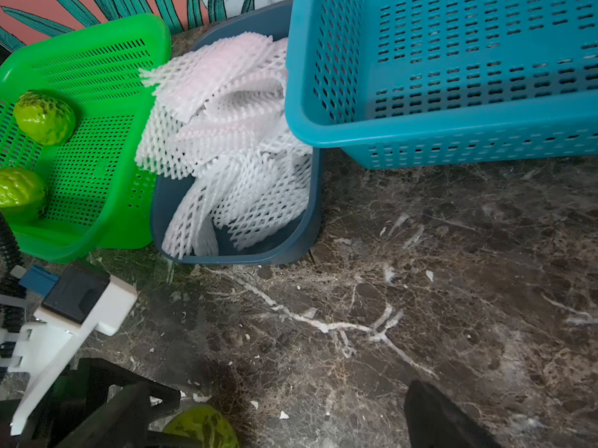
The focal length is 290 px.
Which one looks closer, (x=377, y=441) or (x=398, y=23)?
(x=377, y=441)

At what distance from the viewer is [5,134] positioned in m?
0.413

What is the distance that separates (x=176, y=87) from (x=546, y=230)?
12.39 inches

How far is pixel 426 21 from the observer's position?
1.008 feet

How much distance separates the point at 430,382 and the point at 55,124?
572 millimetres

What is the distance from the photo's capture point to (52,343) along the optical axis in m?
0.149

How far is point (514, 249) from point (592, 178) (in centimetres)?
7.1

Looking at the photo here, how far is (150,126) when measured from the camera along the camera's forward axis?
9.92 inches

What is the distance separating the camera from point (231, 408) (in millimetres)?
253

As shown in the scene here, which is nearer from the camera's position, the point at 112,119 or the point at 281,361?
the point at 281,361

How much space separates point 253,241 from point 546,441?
24.9 cm

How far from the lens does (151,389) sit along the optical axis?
0.229 metres

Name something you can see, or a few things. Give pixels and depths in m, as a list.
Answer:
- green basket [53, 248]: 0.248 m
- blue basket [488, 129]: 0.159 m
- grey-blue tub [266, 254]: 0.213 m

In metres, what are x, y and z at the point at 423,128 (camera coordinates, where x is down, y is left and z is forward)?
(-0.048, -0.067, 0.166)

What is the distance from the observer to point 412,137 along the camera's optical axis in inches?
6.68

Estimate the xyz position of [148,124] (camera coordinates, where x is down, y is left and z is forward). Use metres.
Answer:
(-0.085, 0.138, 0.253)

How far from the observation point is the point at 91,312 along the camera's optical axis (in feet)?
0.516

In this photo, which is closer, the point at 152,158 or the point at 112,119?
the point at 152,158
